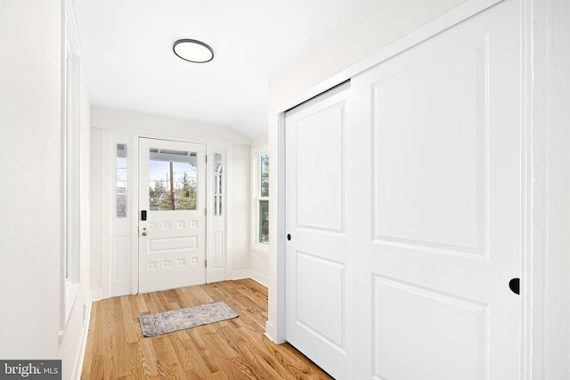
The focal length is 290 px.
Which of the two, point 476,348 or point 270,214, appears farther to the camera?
point 270,214

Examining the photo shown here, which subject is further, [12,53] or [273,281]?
[273,281]

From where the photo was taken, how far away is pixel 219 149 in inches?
172

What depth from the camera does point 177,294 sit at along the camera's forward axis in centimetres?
375

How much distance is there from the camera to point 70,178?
193 centimetres

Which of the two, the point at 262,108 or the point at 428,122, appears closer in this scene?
the point at 428,122

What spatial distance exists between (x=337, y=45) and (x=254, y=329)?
251cm

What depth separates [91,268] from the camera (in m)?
3.52

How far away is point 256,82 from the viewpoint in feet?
9.41

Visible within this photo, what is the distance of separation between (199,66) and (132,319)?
2.58 meters

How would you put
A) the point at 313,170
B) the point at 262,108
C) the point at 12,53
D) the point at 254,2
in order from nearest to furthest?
the point at 12,53 < the point at 254,2 < the point at 313,170 < the point at 262,108

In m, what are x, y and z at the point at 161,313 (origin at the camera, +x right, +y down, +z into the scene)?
(-1.32, 1.33, 3.10)

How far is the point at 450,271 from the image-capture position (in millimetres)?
1293

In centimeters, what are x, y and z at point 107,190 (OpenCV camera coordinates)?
(-223, 1, 363)

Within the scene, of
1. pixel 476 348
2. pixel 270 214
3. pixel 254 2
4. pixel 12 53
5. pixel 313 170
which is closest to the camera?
pixel 12 53

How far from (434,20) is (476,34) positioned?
22 cm

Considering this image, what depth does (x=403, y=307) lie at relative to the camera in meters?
1.50

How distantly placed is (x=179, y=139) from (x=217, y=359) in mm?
2902

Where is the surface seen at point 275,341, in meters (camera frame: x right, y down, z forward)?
(-0.08, 1.29, 2.47)

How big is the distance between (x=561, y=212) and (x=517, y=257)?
0.34 meters

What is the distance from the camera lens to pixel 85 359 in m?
2.21

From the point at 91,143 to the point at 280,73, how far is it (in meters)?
2.60

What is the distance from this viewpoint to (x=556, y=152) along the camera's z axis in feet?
2.75
